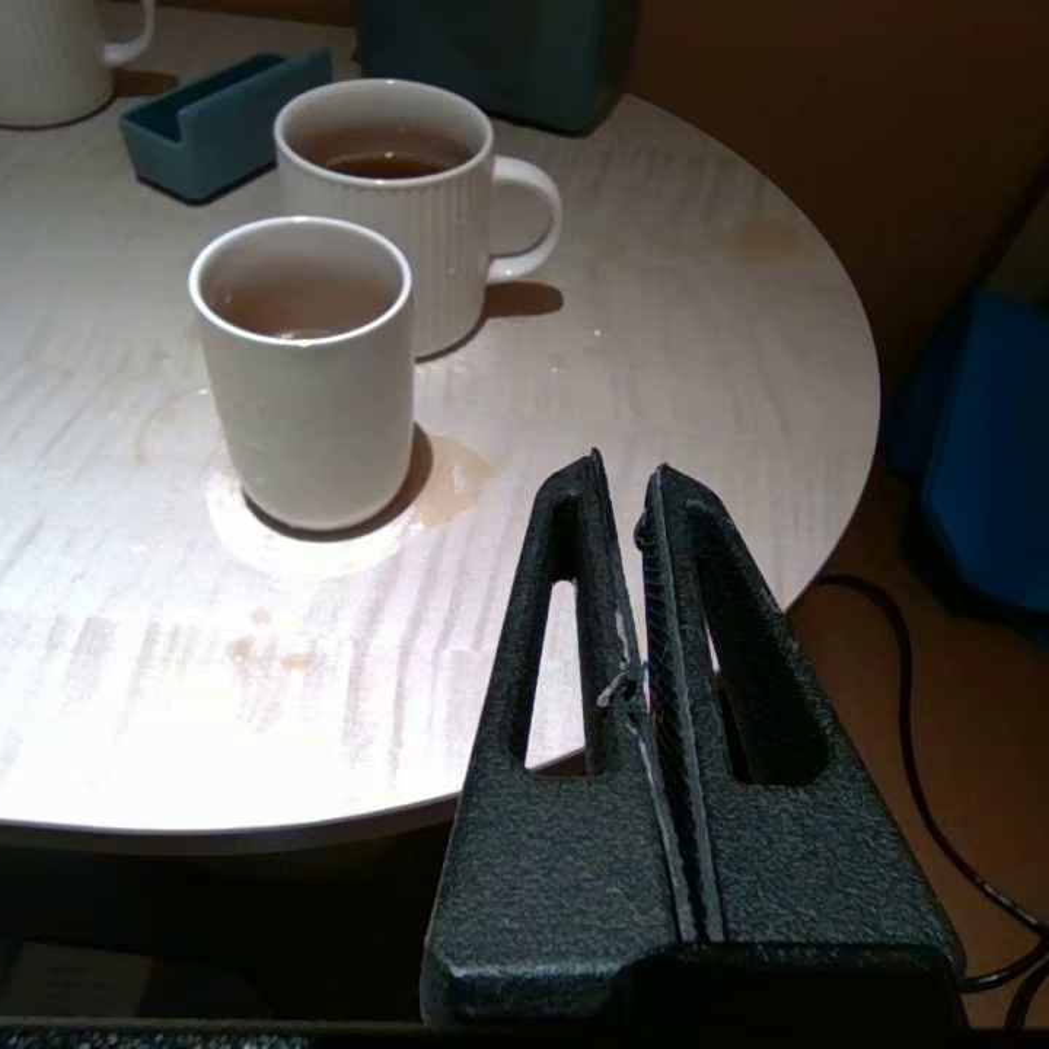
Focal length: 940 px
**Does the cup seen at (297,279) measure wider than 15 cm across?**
No

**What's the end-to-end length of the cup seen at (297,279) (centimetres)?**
11.5 cm, roughly.

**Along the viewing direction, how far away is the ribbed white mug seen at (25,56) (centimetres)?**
Roughly 51.9 cm.

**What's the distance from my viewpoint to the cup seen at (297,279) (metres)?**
About 0.345 m.

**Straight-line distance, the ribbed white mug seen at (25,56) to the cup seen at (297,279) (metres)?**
That's roughly 0.319 m.

